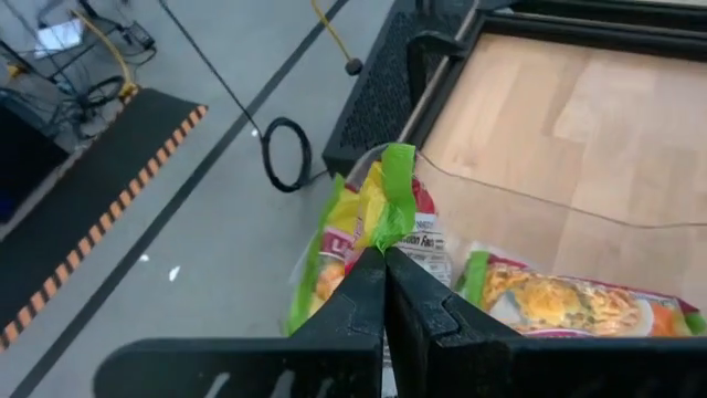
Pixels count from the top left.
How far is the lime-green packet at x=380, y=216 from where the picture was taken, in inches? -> 4.1 in
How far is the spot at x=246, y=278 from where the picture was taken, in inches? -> 51.8 in
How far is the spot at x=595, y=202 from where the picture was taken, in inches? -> 12.7 in
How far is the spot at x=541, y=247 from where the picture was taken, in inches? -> 12.3 in
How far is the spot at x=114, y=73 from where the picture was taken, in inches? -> 84.1 in
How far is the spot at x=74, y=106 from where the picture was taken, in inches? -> 79.2 in
